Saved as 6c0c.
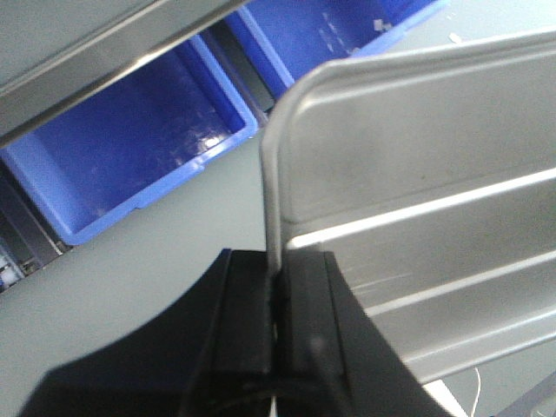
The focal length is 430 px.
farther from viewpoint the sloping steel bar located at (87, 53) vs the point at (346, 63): The sloping steel bar located at (87, 53)
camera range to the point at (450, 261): 186mm
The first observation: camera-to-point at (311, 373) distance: 73mm
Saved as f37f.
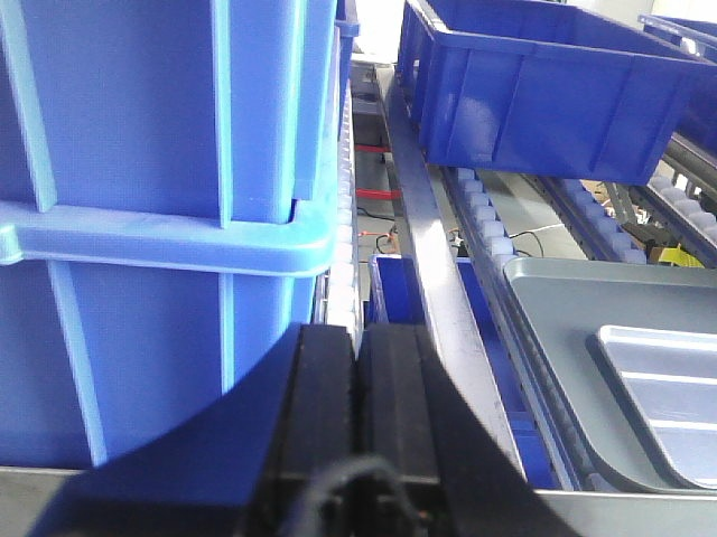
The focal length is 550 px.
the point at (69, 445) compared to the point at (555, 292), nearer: The point at (69, 445)
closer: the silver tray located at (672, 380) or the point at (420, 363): The point at (420, 363)
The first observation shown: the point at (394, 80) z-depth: 135mm
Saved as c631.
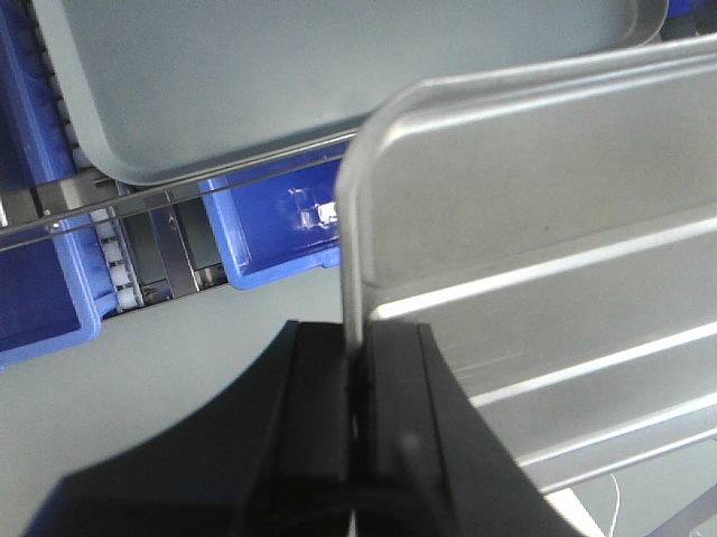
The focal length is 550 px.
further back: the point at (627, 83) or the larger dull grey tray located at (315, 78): The larger dull grey tray located at (315, 78)
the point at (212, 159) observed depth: 327mm
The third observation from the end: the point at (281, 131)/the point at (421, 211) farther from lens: The point at (421, 211)
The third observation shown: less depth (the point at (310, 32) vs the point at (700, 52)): The point at (700, 52)
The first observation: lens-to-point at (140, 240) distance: 909mm
